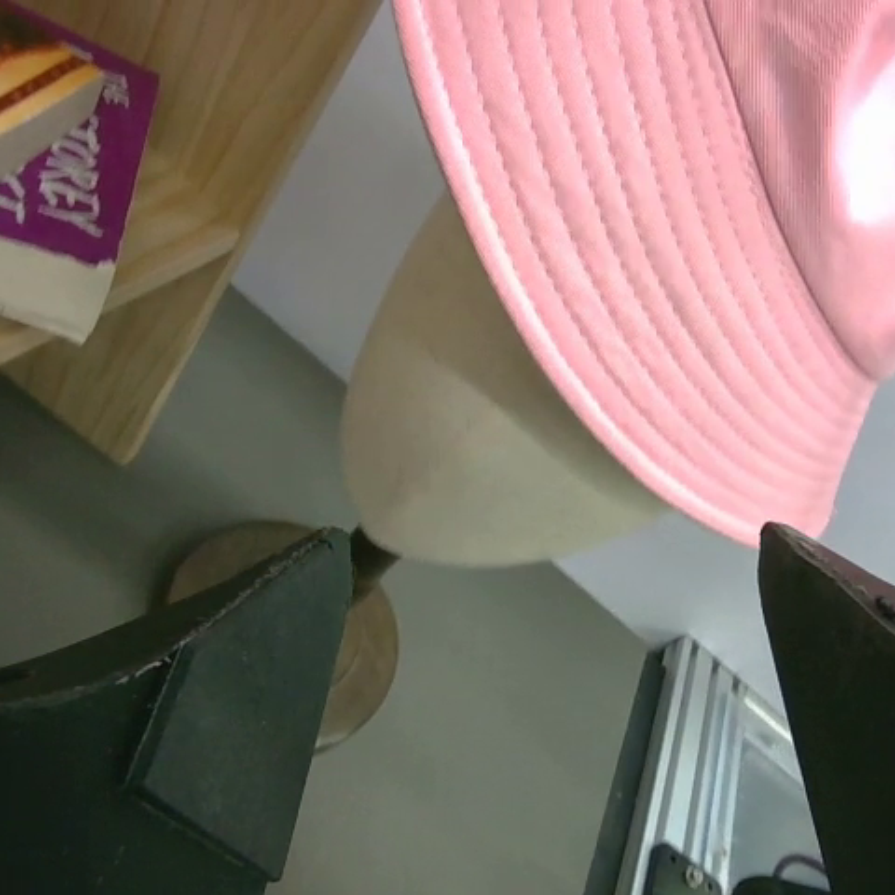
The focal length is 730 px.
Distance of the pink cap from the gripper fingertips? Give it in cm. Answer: 9.4
